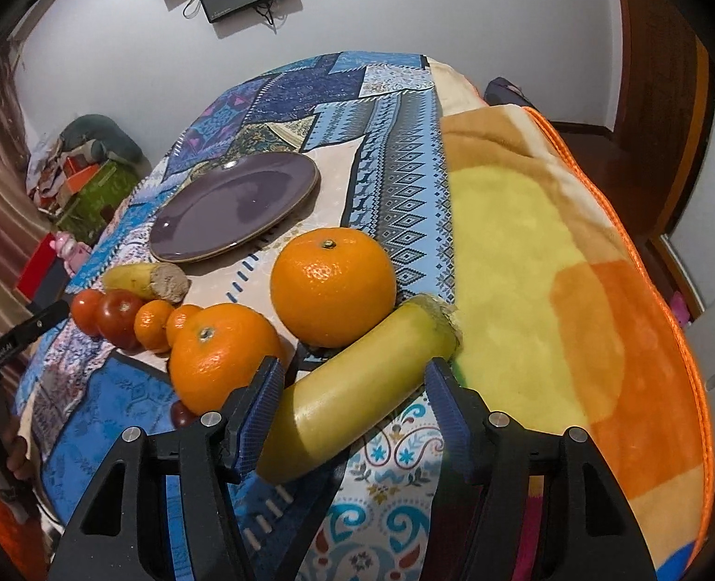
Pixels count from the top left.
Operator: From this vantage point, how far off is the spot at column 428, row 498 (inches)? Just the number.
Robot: 3.6
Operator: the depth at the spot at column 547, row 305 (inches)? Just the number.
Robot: 5.4
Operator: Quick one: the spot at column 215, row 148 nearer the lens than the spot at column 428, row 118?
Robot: No
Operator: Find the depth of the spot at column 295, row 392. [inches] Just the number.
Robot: 4.4
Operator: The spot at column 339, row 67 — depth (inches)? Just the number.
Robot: 18.5
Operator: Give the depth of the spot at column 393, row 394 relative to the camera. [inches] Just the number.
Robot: 4.6
